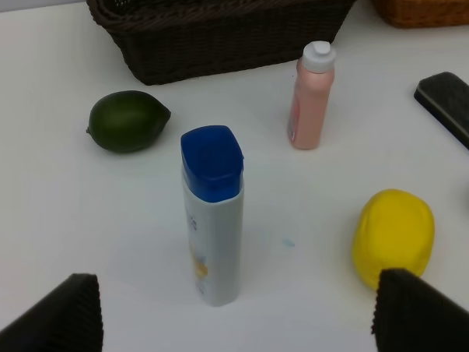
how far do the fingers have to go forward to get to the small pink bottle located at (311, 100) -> 0.318 meters.
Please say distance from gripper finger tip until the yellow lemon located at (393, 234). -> 0.270 meters.
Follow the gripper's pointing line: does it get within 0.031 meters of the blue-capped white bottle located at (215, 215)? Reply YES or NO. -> NO.
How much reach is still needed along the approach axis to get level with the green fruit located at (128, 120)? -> 0.329 meters.
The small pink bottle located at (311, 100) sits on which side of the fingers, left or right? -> Right.
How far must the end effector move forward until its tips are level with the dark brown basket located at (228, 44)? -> 0.423 meters.
